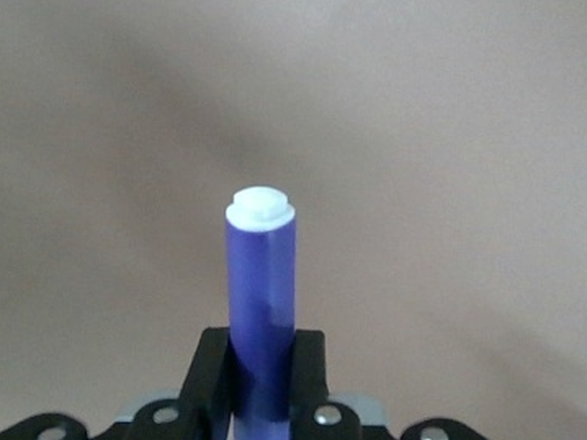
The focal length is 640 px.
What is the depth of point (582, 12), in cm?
40.4
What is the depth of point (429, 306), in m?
0.45
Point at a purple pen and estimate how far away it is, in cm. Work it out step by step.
Position in the image: (260, 218)
Edges: (234, 350), (290, 350)
Size in pixels = 290 − 234 = 56 px
True size ≈ 1.3 cm
Distance from the camera = focal length × true size ÷ size in pixels = 640 × 1.3 ÷ 56 = 14.9 cm
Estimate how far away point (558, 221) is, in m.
0.44
